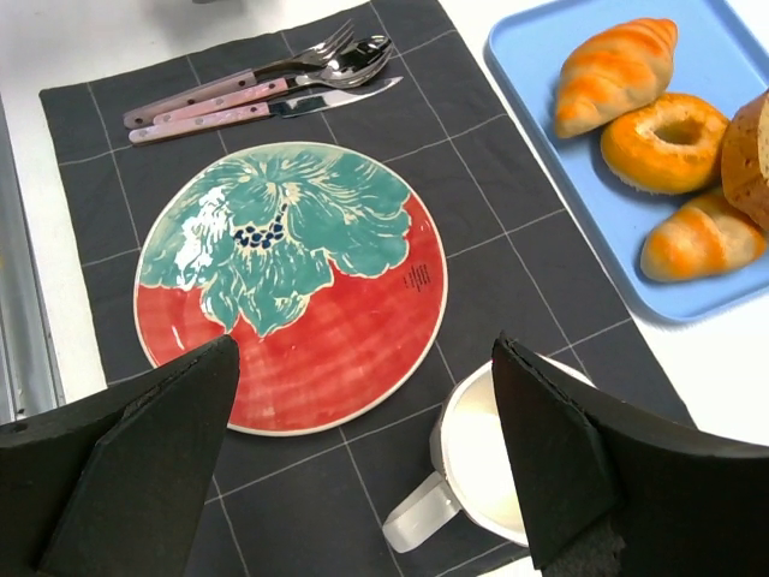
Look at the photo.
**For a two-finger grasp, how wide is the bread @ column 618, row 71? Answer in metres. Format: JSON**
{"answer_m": 0.066}

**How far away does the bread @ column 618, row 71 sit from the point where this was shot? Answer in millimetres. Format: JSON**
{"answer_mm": 344}

